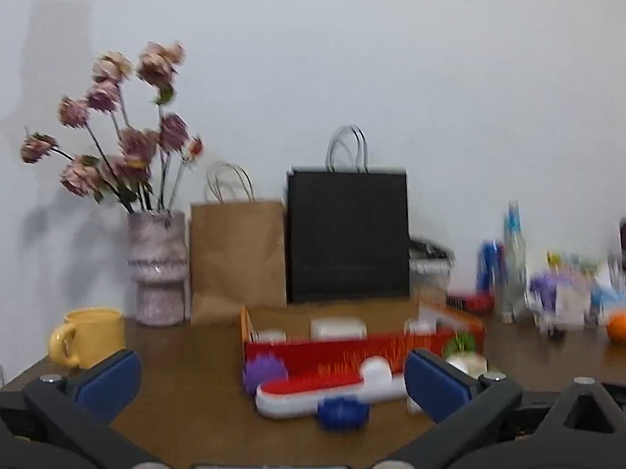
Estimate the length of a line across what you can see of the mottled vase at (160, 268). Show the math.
Real size ≈ 11.9 cm
Edge pixels: (131, 270), (188, 268)
Apparent size = sqrt((188 - 131)^2 + (270 - 268)^2) = 57 px
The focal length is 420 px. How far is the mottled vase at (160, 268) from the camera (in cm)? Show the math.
Depth = focal length * real size / apparent size = 420 * 11.9 / 57 = 87.7 cm
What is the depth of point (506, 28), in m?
0.963
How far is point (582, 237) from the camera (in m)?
1.006
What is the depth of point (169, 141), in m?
0.750
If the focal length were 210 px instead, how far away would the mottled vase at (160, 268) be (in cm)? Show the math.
Depth = focal length * real size / apparent size = 210 * 11.9 / 57 = 43.8 cm
